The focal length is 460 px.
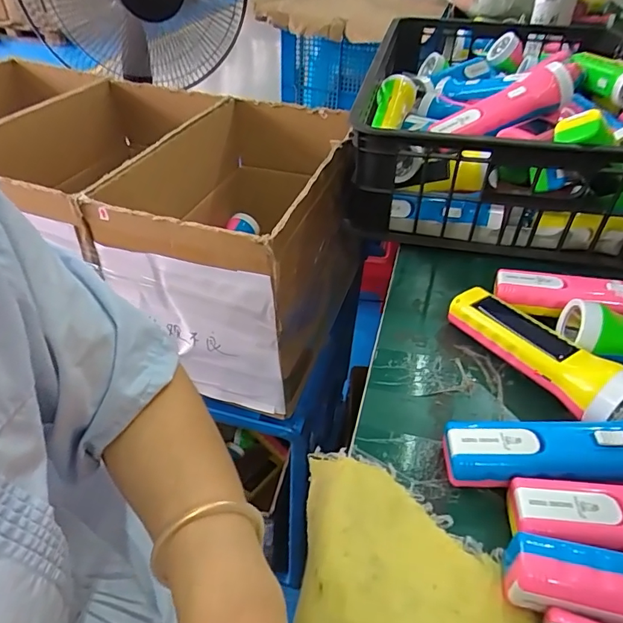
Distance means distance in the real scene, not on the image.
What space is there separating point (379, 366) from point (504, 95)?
353 mm

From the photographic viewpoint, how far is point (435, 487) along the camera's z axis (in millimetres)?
331

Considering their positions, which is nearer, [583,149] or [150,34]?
[583,149]

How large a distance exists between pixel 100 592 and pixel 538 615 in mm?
276

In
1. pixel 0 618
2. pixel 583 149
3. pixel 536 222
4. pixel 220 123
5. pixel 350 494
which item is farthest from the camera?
pixel 220 123

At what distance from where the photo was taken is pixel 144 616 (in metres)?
0.32

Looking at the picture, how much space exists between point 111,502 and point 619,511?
37.0cm

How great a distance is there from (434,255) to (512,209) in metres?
0.09

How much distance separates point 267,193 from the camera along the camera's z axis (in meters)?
0.79

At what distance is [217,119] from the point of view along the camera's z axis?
70.4cm

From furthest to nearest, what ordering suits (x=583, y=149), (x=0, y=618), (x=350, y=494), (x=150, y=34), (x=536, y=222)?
(x=150, y=34) → (x=536, y=222) → (x=583, y=149) → (x=350, y=494) → (x=0, y=618)

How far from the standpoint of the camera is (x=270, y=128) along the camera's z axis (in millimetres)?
703

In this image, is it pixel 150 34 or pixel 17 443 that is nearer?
pixel 17 443

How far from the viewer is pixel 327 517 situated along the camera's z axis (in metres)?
0.33

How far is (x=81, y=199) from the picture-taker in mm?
460

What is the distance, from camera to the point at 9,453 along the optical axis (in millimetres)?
200

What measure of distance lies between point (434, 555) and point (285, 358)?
26.5 cm

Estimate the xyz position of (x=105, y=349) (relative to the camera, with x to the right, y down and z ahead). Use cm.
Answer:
(-11.9, 2.2, 26.8)

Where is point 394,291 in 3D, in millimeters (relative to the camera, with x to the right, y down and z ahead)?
(89, -21, 493)

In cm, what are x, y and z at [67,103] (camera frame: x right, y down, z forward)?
(-41.2, -35.1, 78.4)

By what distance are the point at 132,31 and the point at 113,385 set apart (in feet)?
3.15

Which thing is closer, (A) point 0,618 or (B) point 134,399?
(A) point 0,618

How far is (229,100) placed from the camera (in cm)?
66.9
